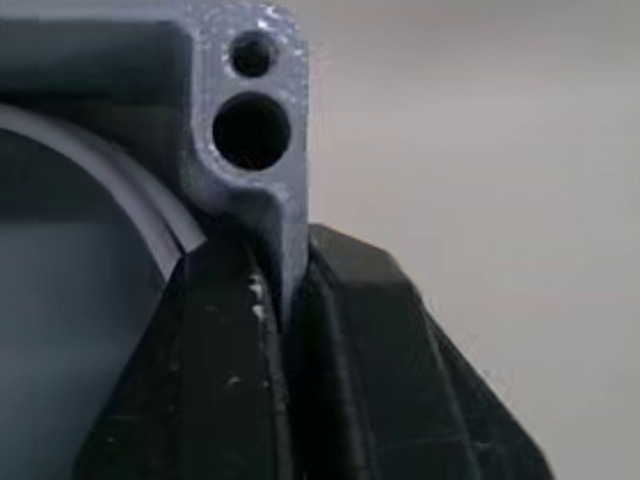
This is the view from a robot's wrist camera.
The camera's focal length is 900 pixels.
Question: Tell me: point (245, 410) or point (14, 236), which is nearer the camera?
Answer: point (245, 410)

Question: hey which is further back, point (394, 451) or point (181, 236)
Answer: point (181, 236)

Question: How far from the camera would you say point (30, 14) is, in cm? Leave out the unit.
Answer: 7.5

